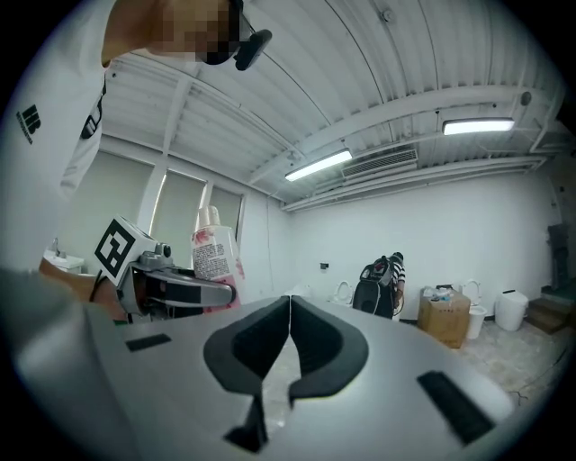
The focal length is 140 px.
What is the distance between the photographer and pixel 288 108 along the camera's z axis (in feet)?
4.526

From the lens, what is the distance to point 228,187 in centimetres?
285.9

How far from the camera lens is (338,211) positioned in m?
3.177

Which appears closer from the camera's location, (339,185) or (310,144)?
(310,144)

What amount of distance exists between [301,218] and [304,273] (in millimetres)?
1555

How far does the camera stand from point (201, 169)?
7.974 feet

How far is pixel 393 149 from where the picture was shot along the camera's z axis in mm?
1767

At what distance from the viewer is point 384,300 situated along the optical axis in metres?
1.236

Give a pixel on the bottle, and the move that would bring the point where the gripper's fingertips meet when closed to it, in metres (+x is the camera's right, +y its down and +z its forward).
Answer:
[213, 256], offset (-0.093, -0.019, 0.055)

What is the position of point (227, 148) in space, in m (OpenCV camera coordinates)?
(-1.121, -1.457, 2.075)

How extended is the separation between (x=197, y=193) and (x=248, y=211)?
4.014ft

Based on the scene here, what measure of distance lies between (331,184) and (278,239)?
1.984 m

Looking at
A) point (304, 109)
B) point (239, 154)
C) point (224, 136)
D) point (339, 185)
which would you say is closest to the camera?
point (304, 109)

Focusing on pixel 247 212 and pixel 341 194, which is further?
pixel 247 212

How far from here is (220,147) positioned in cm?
203.4

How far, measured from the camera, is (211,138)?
1809 mm

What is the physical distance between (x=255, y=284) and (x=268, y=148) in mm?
2861

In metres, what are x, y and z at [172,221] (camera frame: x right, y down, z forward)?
(-2.210, -0.148, 2.071)
